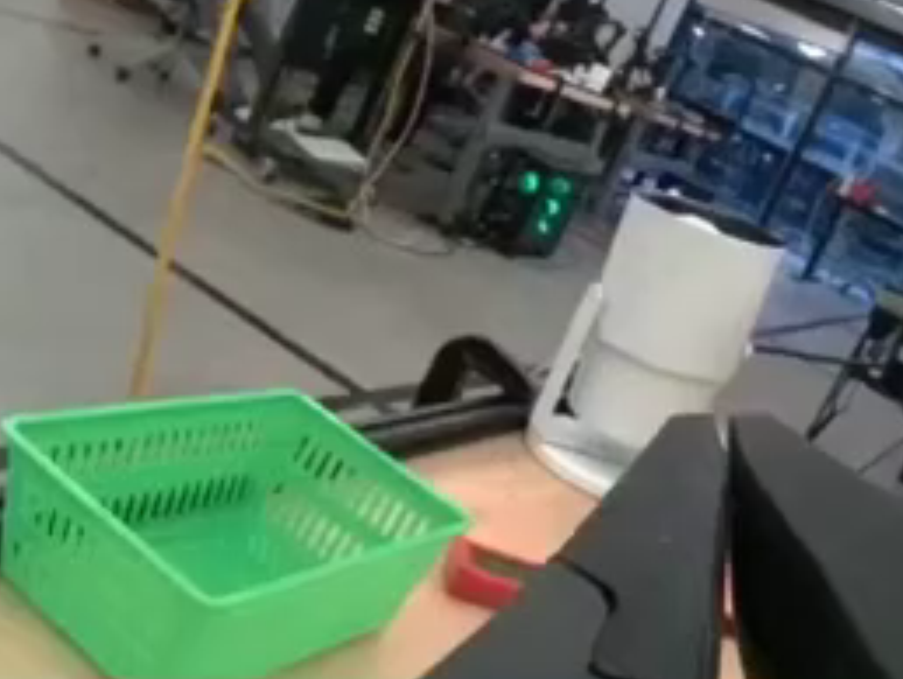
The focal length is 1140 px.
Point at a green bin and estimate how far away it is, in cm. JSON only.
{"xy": [225, 537], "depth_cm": 47.4}
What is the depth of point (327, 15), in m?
4.31
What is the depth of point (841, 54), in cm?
449.0
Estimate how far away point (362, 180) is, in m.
4.23
